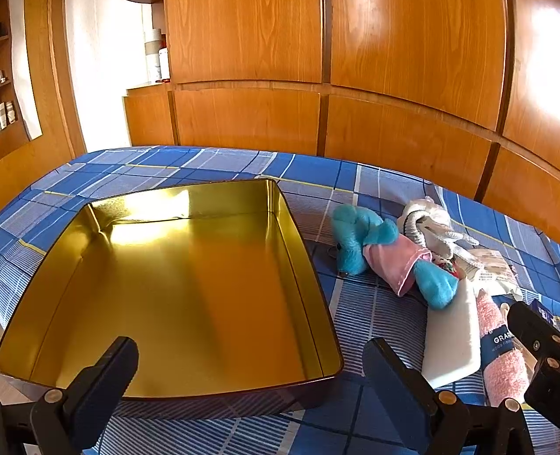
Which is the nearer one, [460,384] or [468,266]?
[460,384]

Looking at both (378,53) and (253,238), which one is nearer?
(253,238)

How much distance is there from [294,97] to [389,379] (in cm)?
54.9

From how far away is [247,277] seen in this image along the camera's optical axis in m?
0.270

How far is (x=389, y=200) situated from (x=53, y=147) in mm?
1854

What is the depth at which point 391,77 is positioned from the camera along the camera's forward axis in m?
0.433

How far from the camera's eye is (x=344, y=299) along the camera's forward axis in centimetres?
25.0

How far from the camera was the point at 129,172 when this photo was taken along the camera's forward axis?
1.677ft

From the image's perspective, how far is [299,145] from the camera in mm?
577

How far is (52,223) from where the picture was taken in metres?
0.347

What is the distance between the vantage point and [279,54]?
475 mm

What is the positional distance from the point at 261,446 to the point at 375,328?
0.459 feet

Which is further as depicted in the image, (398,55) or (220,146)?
(220,146)

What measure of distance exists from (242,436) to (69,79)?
6.589 feet

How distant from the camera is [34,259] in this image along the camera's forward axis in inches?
10.42

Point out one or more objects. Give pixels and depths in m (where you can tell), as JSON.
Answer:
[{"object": "rolled pink cloth", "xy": [504, 356]}, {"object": "empty gold-lined tin box", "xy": [33, 291], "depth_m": 0.176}, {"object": "grey-white knit toy", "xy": [428, 225], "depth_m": 0.278}, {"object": "teal plush", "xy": [373, 238], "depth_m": 0.244}]

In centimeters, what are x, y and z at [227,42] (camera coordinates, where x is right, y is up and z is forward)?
(-10.0, 41.1, 48.4)

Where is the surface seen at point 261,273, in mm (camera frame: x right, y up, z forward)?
(-19, -47, 276)
